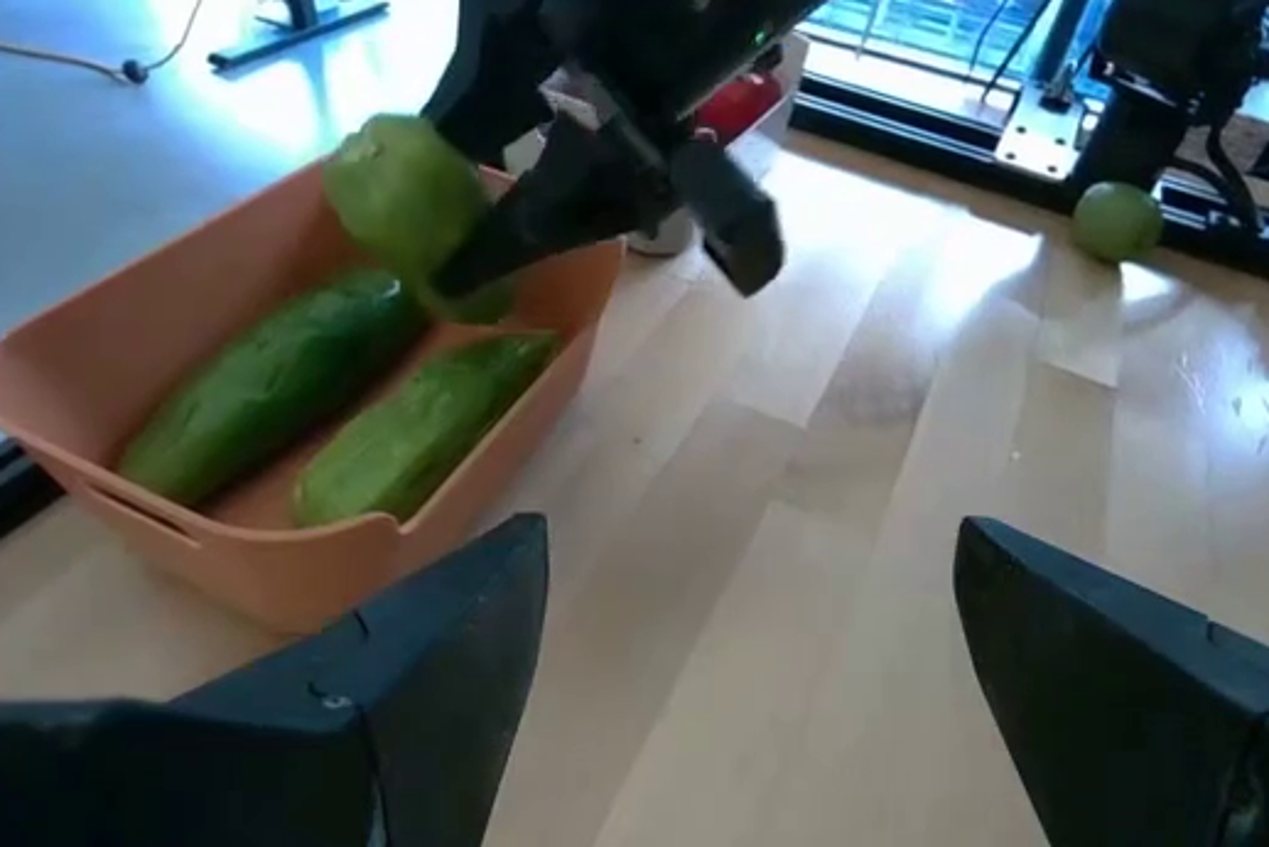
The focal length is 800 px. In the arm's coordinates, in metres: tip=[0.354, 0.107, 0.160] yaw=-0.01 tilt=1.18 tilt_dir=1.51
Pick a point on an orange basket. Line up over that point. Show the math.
Orange basket: pixel (72, 379)
Spot straight below the gripper: below the picture
Offset right in the picture: about -0.209 m
Offset up in the picture: about 0.140 m
Picture right, in the arm's axes = (cos(yaw), sin(yaw)) = (cos(-0.01), sin(-0.01)) = (1.000, -0.010)
Picture up, in the arm's axes = (-sin(yaw), cos(yaw)) = (0.010, 1.000)
Move = offset right * picture right + offset up * picture up = -0.209 * (1.000, -0.010) + 0.140 * (0.010, 1.000) = (-0.208, 0.142) m
Target = tip + move = (0.354, 0.107) + (-0.208, 0.142) = (0.146, 0.249) m
Distance to move = sqrt((-0.208)^2 + 0.142^2) = 0.252 m
Lined up before the move (within 0.02 m)? 0.252 >= 0.02, so no
